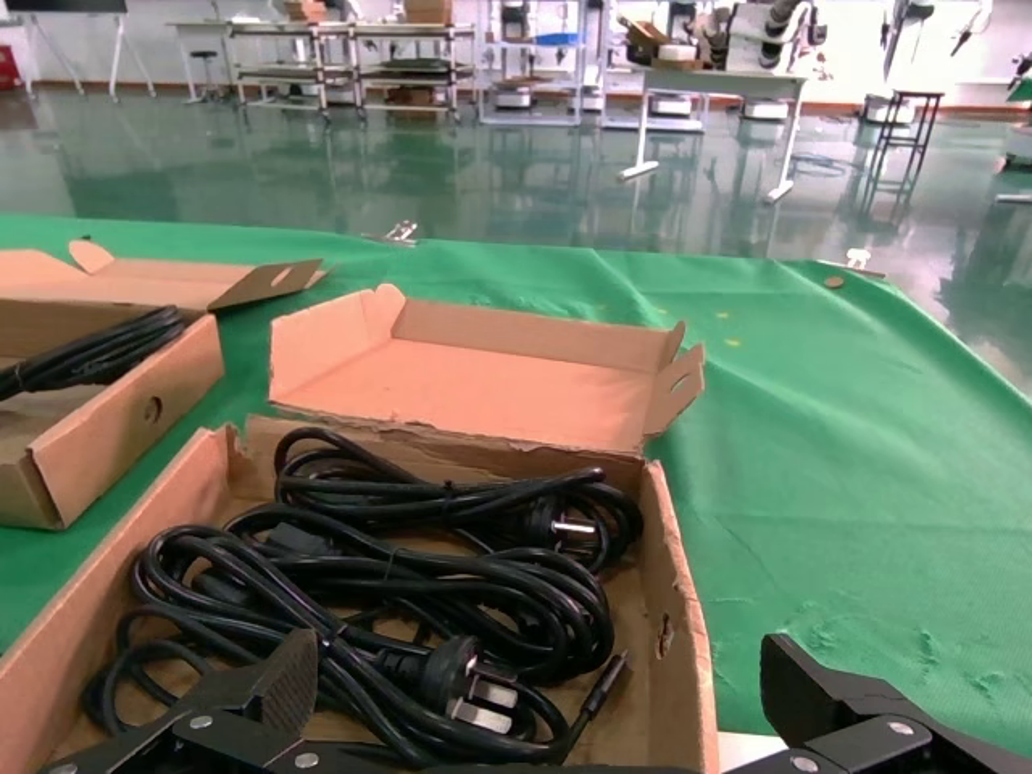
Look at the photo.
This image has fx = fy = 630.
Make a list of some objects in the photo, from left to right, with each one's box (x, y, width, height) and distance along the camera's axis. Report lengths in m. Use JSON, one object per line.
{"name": "brown cardboard box", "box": [0, 242, 321, 287], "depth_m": 0.330}
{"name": "black power cable", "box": [0, 306, 187, 96], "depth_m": 0.415}
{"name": "brown cardboard box", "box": [0, 285, 719, 489], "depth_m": 0.452}
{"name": "black power cable", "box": [84, 505, 542, 263], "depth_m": 0.235}
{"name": "white folding table", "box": [168, 19, 64, 84], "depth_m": 4.819}
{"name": "metal shelf cart", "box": [227, 21, 128, 100], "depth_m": 4.906}
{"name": "black power cable", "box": [274, 427, 368, 145], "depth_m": 0.325}
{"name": "metal shelf cart", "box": [350, 23, 126, 100], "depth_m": 4.637}
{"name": "metal shelf cart", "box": [477, 0, 112, 126], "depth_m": 4.673}
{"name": "white folding table", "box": [619, 69, 187, 134], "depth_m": 2.814}
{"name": "brown cardboard box", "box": [627, 21, 45, 29], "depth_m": 2.972}
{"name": "black stool", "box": [876, 89, 69, 84], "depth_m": 3.785}

